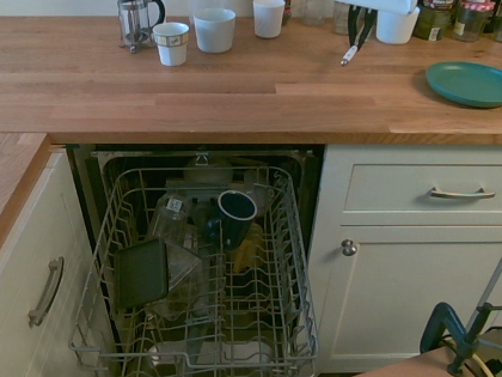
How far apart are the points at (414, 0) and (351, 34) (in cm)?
14.4
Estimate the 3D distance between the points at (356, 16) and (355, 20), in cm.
1.0
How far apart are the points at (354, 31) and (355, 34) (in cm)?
0.6
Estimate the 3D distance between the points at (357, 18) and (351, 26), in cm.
2.2
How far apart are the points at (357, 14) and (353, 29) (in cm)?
3.2
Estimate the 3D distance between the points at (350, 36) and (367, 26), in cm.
4.2
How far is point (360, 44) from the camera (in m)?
1.021
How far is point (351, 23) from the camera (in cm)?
100.2
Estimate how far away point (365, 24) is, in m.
0.990
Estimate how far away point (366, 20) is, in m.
0.985
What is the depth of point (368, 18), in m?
0.979
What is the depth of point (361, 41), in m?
1.015
